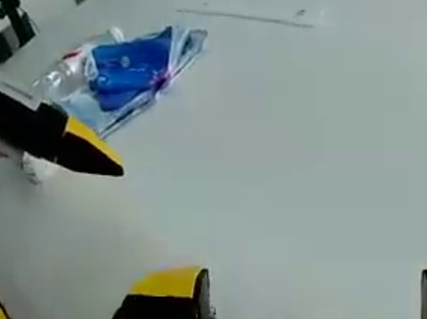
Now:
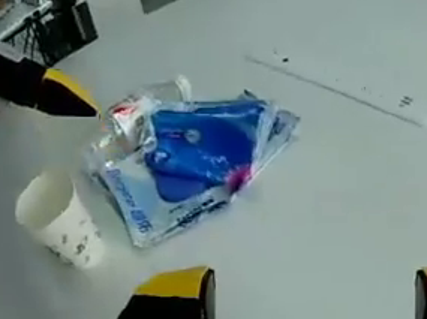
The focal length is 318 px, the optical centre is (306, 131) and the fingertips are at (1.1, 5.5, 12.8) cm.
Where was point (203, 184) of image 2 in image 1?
[134, 92]
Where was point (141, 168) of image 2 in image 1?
[87, 95]
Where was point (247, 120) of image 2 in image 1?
[164, 35]
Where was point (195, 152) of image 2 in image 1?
[127, 71]
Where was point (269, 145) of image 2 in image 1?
[184, 55]
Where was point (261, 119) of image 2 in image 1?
[174, 33]
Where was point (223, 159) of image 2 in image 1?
[147, 66]
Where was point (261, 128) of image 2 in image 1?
[175, 40]
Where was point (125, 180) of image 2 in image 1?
[75, 104]
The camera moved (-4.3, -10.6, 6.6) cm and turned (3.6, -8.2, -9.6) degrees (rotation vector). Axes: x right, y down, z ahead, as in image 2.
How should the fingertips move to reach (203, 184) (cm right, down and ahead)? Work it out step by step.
Same point in image 1: (134, 92)
Lens distortion: too large to triangulate
Estimated depth ≈ 29.6 cm
Right of the camera ≈ -10.1 cm
Down from the camera ≈ 5.3 cm
From the fingertips = (right, down, depth) - fingertips = (-10.1, 5.3, 29.6) - (1.1, 5.5, 12.8) = (-11.2, -0.2, 16.8) cm
Would closing now pinch that exact spot? no
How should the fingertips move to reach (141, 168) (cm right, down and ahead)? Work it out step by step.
Same point in image 1: (87, 95)
Lens distortion: too large to triangulate
Estimated depth ≈ 30.8 cm
Right of the camera ≈ -17.8 cm
Down from the camera ≈ 4.0 cm
From the fingertips = (right, down, depth) - fingertips = (-17.8, 4.0, 30.8) - (1.1, 5.5, 12.8) = (-18.9, -1.5, 18.0) cm
Would closing now pinch that exact spot? no
